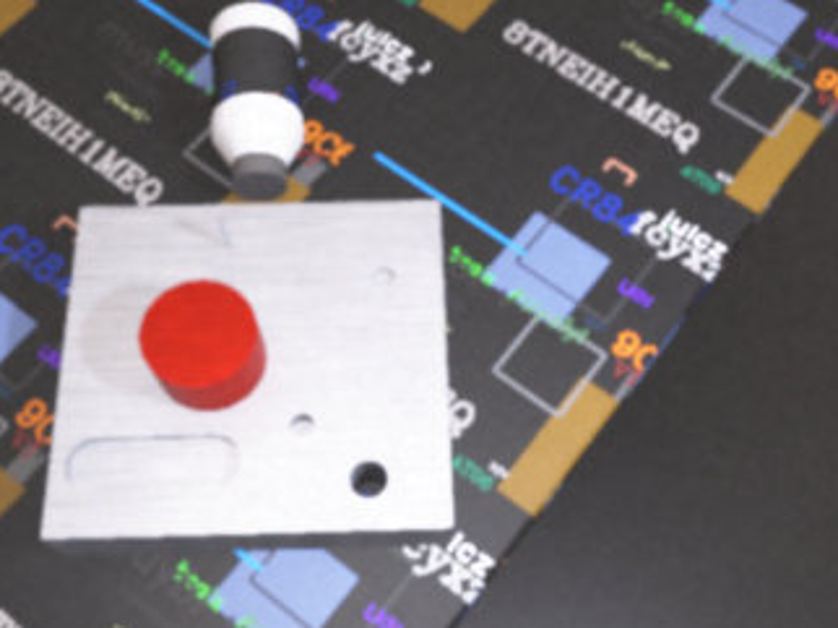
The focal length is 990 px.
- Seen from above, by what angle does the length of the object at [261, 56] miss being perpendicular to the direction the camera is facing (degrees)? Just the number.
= 85
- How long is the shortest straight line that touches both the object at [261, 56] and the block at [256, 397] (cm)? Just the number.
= 1.7
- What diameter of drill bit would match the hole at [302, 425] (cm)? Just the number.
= 1.2
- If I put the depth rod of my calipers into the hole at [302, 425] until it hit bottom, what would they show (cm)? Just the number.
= 1.1
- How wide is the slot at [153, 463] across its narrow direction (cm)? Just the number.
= 2.7
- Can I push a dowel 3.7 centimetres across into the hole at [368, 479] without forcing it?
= nope
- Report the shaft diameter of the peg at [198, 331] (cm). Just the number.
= 5.4
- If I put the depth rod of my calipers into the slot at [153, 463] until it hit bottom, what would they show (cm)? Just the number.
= 0.7
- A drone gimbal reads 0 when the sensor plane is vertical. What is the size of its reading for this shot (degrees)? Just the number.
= 64
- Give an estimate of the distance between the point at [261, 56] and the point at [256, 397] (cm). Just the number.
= 19.4
